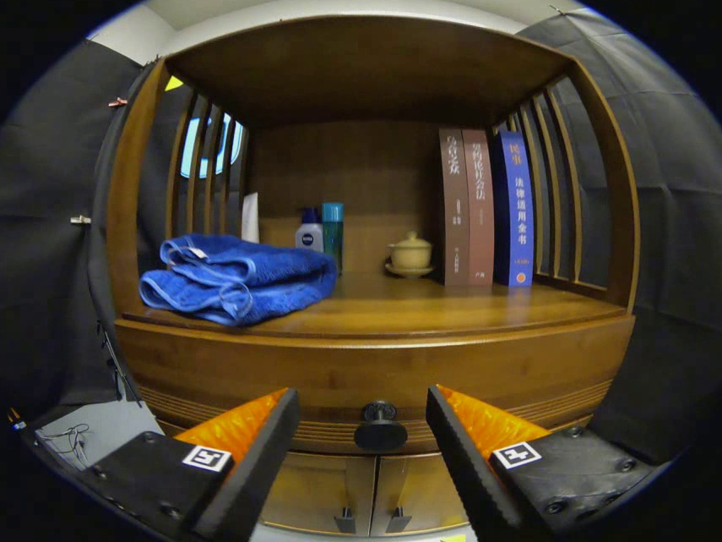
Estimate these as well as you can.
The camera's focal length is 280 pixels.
Input: Give me the range from the camera to point column 386, row 123. In inches, please.
Output: ~19.8in
Input: please estimate depth for point column 189, row 435
In inches, please.
Output: ~2.9in
Input: closer to camera: the countertop @ column 426, row 303 or point column 538, row 245?
Output: The countertop @ column 426, row 303
Input: The drawer @ column 375, row 375 closer than 4.8in to the lens?
Output: No
Input: Need the farther of point column 442, row 433 and point column 452, row 99 from the camera.
Output: Point column 452, row 99
Input: Let me check the distance from the countertop @ column 426, row 303 to point column 386, row 123. In inches, please.
Output: ~17.7in
Input: What depth would a depth sensor at the camera report for point column 461, row 283? In inches, please.
Output: ~14.9in
Input: i need the depth for point column 539, row 154
In inches, please.
Output: ~14.6in
